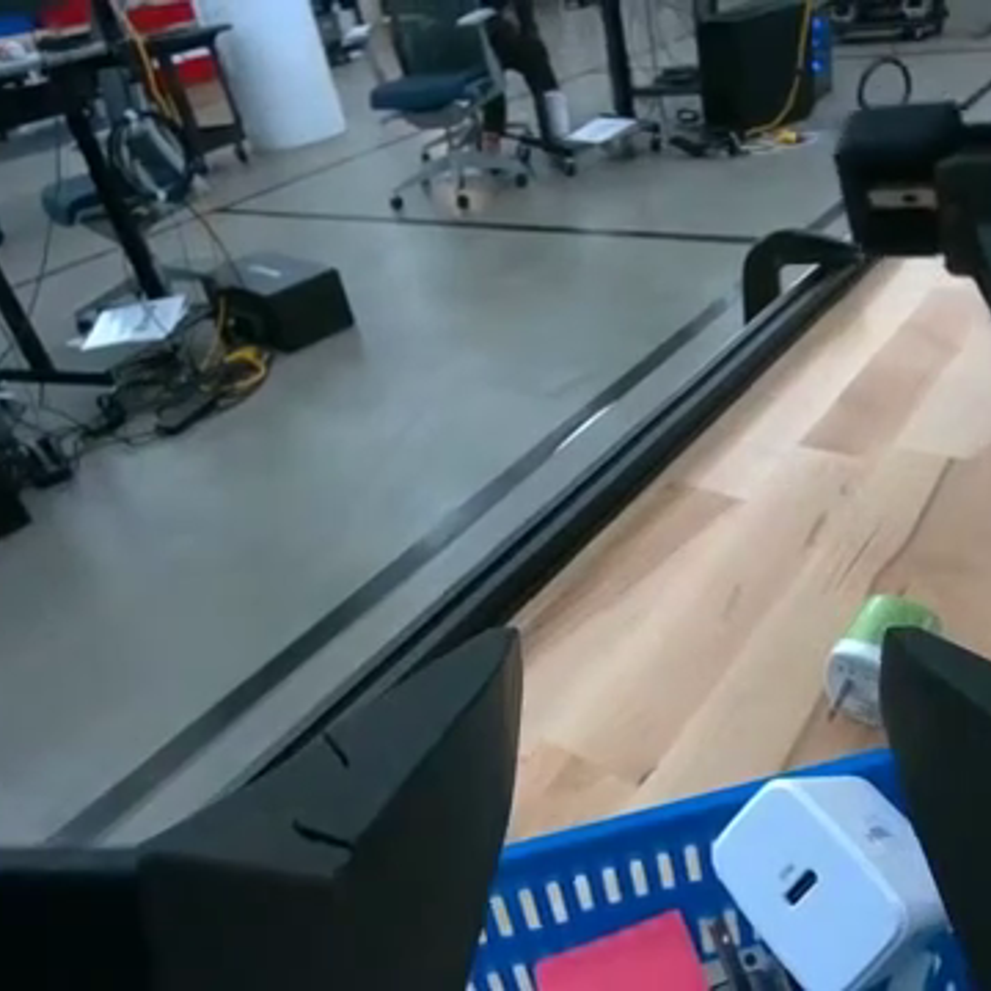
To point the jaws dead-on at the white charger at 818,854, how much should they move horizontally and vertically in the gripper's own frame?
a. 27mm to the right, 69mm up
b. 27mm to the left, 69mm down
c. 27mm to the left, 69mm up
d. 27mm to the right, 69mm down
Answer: d.
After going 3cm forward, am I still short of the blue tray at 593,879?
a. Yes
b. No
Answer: a.
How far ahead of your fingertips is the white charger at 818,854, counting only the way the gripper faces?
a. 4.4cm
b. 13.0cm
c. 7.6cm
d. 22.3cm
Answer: a.
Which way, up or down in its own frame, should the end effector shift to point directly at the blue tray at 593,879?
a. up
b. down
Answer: b.
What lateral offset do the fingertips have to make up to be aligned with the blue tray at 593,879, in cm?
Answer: 1.8cm to the left
